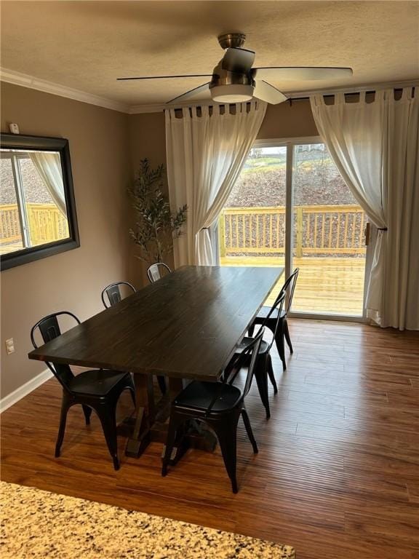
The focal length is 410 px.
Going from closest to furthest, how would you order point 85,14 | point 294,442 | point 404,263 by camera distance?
point 85,14
point 294,442
point 404,263

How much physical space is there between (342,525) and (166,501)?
92cm

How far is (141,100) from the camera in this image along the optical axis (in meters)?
4.47

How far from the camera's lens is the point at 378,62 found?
323 centimetres

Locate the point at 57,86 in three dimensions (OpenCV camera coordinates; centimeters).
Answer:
(-134, -170, 364)

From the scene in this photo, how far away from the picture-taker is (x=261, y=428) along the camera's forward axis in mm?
2842

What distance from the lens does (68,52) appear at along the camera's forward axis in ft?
8.91

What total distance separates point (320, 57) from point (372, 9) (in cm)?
88

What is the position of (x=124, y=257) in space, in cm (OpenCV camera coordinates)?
(-103, -27, 504)

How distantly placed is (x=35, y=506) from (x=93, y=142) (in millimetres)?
4086

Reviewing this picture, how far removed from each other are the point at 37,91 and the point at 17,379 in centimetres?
243

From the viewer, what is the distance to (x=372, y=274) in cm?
445

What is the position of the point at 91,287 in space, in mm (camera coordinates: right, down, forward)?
(-1259, 89, 4398)

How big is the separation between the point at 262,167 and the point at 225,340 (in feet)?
9.60

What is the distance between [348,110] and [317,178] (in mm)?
739

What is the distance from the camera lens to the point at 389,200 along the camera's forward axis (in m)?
4.20

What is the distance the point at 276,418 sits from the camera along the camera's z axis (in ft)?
9.67

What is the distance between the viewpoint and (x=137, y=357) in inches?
87.0

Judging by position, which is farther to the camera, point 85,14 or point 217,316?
point 217,316

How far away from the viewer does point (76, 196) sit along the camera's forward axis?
408cm

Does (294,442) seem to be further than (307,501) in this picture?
Yes

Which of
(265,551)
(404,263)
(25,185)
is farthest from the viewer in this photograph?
(404,263)
